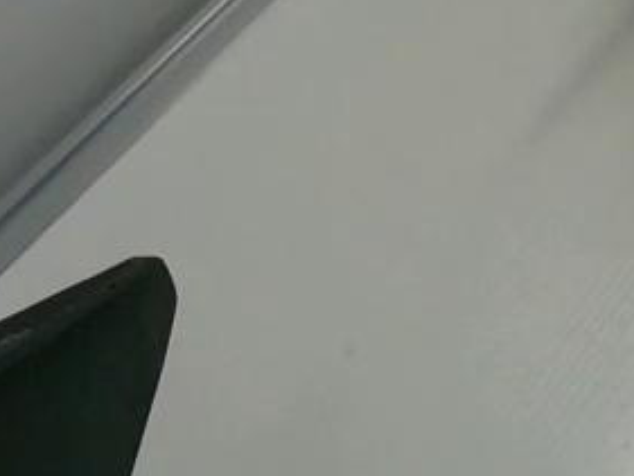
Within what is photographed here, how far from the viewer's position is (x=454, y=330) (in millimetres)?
409

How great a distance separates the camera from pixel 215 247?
0.470 metres

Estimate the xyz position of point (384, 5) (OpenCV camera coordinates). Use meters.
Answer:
(0.039, -0.133, 0.500)

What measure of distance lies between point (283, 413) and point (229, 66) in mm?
207

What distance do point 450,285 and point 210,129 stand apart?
0.554ft

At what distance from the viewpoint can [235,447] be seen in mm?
423

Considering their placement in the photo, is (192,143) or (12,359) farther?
(192,143)

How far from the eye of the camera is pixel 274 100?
19.56 inches

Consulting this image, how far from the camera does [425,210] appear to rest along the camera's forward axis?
439mm

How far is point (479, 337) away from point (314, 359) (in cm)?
7.9

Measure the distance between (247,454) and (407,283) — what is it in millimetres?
107

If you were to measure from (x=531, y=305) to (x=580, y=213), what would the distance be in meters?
0.052

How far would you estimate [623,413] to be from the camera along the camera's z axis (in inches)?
14.51

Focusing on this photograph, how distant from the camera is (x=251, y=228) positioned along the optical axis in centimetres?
46.7

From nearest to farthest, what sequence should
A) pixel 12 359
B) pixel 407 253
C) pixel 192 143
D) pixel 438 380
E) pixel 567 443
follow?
1. pixel 12 359
2. pixel 567 443
3. pixel 438 380
4. pixel 407 253
5. pixel 192 143

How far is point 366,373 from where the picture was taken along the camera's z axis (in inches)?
16.35

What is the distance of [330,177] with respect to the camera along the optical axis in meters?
0.465

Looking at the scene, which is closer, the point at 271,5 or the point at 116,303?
the point at 116,303

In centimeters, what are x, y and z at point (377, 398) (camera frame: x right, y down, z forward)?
(2.9, 7.3, 40.9)

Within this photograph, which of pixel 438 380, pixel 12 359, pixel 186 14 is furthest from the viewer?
pixel 186 14

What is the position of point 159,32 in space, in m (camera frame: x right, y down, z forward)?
(-0.098, -0.129, 0.569)

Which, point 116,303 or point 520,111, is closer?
point 116,303

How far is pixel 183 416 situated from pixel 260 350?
0.046 meters
